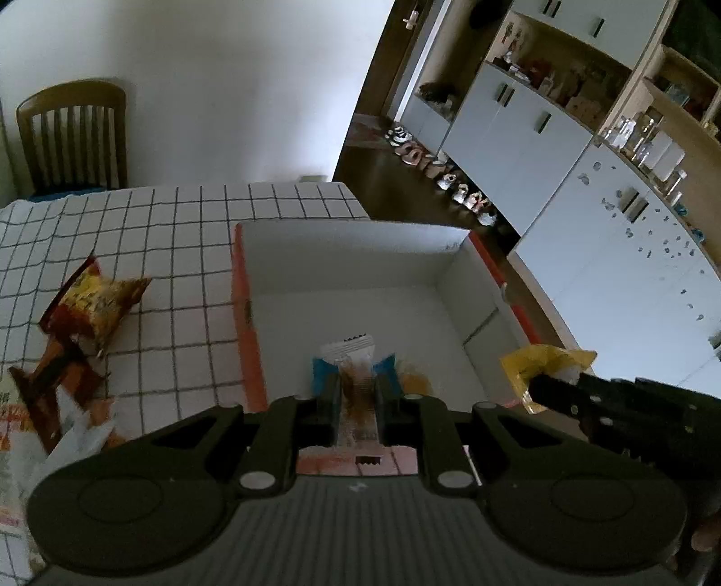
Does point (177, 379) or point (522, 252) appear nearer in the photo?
point (177, 379)

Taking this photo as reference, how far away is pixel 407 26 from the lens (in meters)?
2.093

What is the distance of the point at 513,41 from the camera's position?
1641 millimetres

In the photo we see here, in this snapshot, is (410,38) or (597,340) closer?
(597,340)

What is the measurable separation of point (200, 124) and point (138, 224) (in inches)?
29.73

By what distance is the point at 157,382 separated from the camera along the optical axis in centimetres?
28.5

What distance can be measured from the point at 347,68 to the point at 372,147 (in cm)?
154.0

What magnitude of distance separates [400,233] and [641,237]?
1571 millimetres

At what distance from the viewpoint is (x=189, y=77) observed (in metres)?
0.774

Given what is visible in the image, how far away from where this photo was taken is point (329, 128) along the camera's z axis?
1141 mm

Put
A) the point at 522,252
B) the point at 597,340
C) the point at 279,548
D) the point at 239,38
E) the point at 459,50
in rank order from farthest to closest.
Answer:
the point at 459,50 > the point at 522,252 > the point at 597,340 > the point at 239,38 > the point at 279,548

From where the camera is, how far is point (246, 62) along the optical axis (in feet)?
2.662

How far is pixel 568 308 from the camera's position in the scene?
1640mm

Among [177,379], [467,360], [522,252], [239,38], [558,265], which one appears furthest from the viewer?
[522,252]

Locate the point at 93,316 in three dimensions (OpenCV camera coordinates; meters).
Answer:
(-0.244, 0.014, 0.242)

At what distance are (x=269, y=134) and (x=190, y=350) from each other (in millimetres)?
1000

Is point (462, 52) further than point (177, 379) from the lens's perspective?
Yes

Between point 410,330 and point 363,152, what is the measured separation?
2.235 metres

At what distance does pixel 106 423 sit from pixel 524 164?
2.159m

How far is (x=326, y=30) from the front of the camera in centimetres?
80.7

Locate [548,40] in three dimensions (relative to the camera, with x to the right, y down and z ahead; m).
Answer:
(1.347, -1.831, 1.537)

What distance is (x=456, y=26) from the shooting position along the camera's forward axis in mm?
2003

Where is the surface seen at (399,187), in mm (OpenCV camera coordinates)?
(287, -759, 2157)
